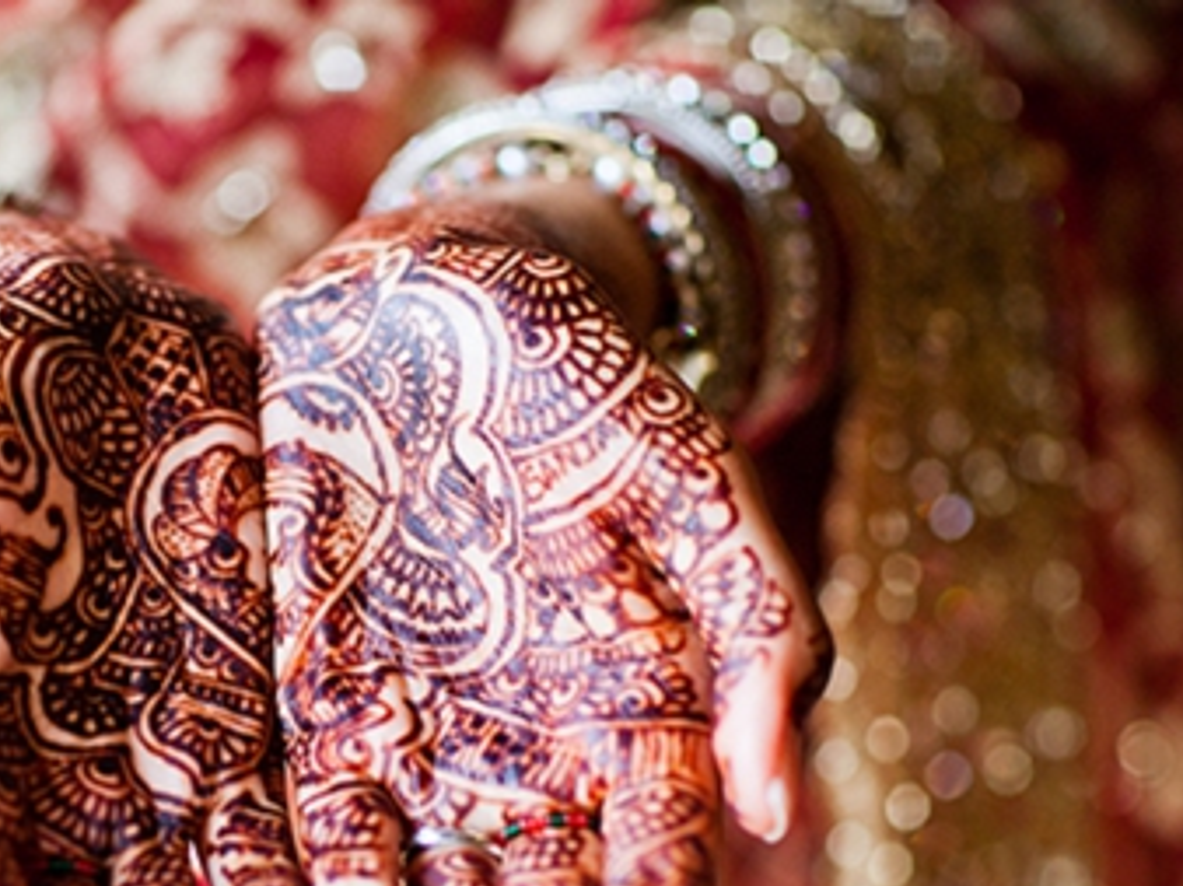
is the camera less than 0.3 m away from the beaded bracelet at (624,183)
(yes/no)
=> no
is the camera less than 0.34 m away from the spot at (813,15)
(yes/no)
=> no
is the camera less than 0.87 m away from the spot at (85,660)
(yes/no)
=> yes
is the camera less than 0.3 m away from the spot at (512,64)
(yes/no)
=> no
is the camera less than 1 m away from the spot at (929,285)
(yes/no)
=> yes
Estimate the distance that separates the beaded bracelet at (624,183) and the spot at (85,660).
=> Close to 14.9 cm.
